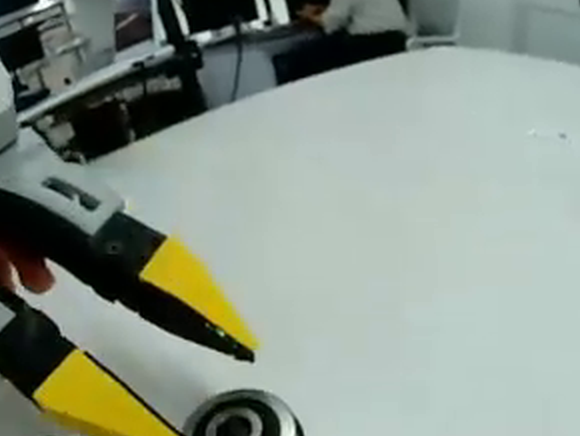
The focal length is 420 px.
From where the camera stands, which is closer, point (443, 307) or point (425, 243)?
point (443, 307)

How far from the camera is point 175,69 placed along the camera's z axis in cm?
68.1

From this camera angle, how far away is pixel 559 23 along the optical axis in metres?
0.856

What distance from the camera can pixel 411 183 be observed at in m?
0.310

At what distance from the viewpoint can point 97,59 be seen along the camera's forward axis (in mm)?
3987

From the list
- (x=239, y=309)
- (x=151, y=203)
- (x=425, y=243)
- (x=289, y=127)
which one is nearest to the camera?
(x=239, y=309)

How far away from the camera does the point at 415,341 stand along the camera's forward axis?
6.89 inches

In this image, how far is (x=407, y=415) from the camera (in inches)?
5.59

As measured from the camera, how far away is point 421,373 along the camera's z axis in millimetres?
159

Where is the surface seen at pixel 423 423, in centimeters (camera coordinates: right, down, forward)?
(5.1, 7.4, 13.8)

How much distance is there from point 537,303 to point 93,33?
4.935 m

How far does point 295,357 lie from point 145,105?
8.688 feet

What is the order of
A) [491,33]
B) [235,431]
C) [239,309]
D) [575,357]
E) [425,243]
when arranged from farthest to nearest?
1. [491,33]
2. [425,243]
3. [239,309]
4. [575,357]
5. [235,431]

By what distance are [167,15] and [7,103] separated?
0.590m

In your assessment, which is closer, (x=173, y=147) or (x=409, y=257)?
(x=409, y=257)

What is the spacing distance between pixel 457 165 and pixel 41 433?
1.121ft

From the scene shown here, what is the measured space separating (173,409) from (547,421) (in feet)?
0.503

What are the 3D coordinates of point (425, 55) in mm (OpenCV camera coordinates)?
(306, -372, 870)

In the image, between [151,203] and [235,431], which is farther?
[151,203]

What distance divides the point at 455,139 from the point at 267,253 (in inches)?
9.30

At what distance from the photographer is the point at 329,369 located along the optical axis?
169 mm

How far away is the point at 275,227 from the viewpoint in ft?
0.931

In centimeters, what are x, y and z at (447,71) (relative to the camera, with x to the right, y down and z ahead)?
(28.1, -26.8, 68.8)
